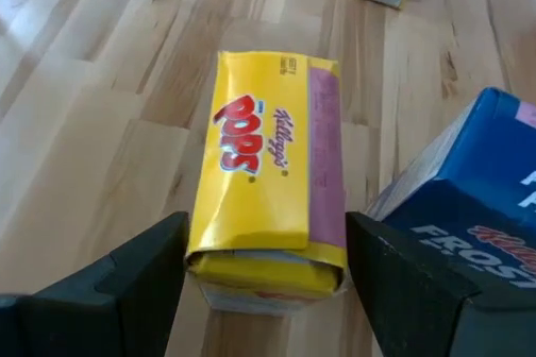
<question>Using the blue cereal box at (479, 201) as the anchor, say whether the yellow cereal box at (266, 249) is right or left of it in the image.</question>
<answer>left</answer>
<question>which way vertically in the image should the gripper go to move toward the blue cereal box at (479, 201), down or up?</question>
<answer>up</answer>
